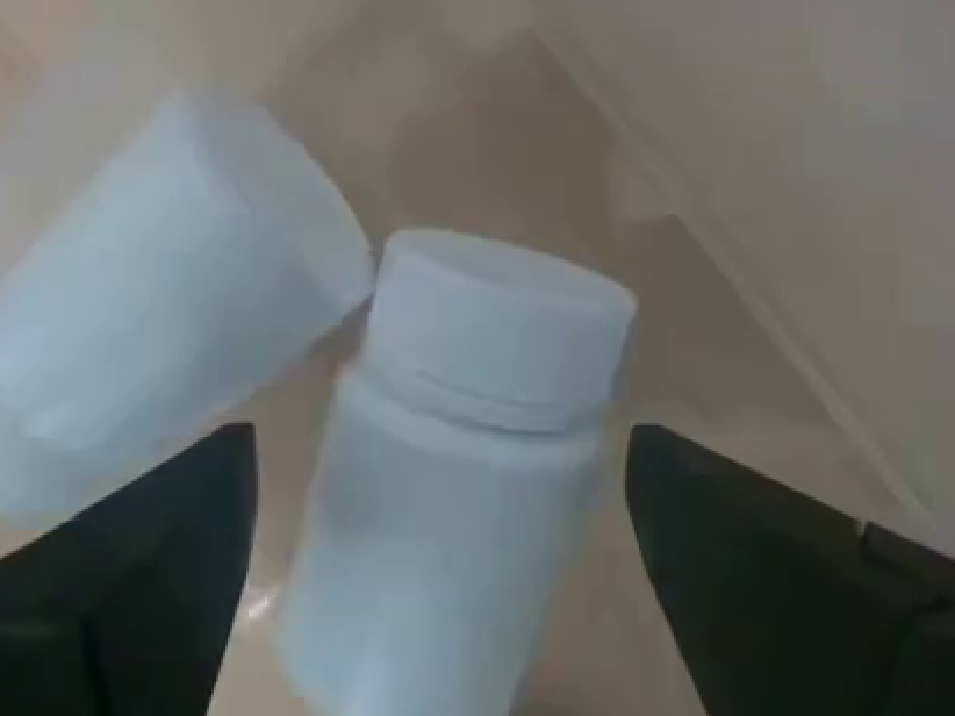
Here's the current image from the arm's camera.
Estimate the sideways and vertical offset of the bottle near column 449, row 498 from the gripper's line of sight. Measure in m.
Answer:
left 0.001 meters, down 0.002 meters
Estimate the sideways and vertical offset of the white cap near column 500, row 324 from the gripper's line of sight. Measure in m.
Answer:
right 0.005 meters, up 0.022 meters
